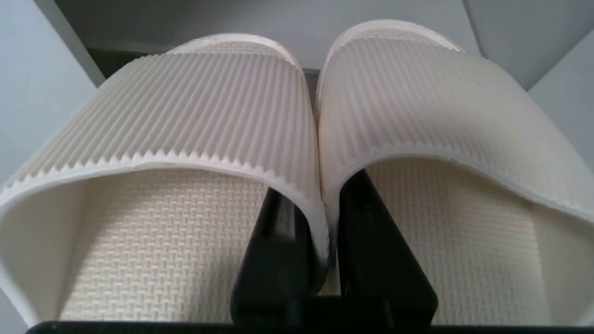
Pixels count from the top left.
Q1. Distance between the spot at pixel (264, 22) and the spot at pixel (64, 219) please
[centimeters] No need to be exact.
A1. 26 cm

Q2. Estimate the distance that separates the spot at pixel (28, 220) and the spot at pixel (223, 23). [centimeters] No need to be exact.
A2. 26 cm

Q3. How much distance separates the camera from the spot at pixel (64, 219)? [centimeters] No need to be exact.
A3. 11 cm

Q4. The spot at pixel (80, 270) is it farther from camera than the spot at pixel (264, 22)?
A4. no

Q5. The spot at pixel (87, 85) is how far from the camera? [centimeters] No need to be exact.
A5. 19 cm

